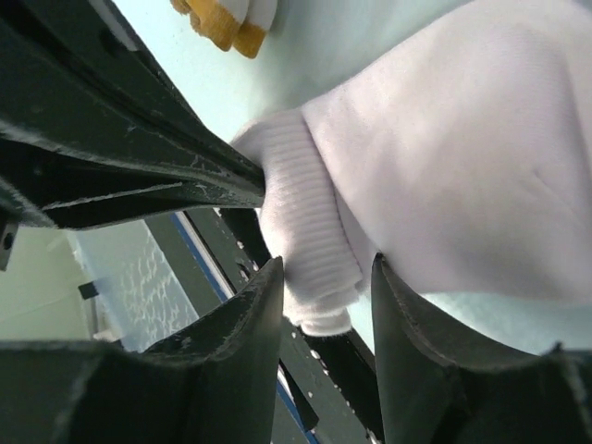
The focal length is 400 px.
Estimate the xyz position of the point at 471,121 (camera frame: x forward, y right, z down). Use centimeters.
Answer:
(11.1, 5.1, -2.9)

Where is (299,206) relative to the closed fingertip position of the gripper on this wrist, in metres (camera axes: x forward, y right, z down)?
(0.005, -0.011, -0.023)

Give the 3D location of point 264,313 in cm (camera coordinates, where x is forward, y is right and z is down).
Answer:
(9.8, -0.8, 2.2)

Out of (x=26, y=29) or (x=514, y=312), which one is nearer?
(x=26, y=29)

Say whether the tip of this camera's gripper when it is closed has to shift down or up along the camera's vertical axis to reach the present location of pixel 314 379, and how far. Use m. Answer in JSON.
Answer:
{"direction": "down", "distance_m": 0.073}

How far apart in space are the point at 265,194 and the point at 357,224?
39 millimetres

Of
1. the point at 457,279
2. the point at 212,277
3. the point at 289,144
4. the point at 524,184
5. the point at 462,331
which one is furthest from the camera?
the point at 212,277

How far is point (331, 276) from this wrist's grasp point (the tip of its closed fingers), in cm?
0.5

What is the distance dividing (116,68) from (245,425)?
99mm

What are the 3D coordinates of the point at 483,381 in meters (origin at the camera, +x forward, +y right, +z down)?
(0.042, 0.021, 0.018)

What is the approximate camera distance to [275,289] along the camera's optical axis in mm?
120

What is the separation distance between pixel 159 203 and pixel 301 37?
8.8 cm

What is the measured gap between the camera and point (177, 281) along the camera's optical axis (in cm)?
36.1

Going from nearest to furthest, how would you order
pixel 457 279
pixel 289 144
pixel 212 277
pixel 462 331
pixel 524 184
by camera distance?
pixel 462 331 → pixel 524 184 → pixel 457 279 → pixel 289 144 → pixel 212 277

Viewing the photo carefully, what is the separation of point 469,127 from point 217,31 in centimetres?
10.9

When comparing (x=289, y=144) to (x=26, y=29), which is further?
(x=289, y=144)

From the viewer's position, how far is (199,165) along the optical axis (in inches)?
5.45

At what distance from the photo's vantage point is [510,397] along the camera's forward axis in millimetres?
40

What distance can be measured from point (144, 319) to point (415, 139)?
18.14 inches

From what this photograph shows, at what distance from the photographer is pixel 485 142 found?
111mm

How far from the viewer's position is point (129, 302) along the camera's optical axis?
21.45 inches

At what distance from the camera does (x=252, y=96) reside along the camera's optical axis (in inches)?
7.94

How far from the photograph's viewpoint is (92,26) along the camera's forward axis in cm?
11.0

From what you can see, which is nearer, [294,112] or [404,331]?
[404,331]

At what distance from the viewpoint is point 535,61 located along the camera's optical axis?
0.096 metres

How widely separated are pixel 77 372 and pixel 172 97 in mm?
114

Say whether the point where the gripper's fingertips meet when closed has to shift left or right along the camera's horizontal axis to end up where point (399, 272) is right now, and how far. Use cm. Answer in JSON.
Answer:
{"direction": "right", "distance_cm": 2.6}
